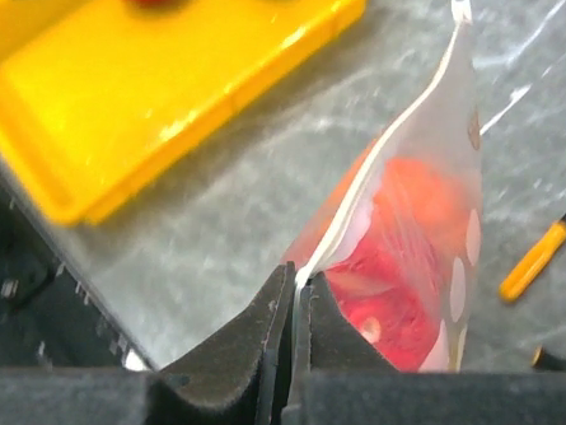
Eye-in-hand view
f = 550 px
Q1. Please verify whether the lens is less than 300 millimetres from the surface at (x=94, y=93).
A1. nope

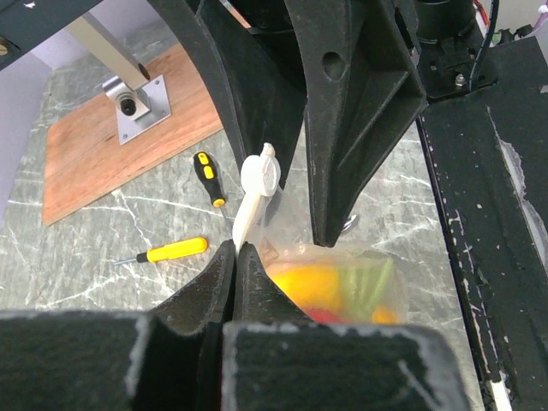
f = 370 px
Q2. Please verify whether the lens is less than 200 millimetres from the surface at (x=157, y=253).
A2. nope

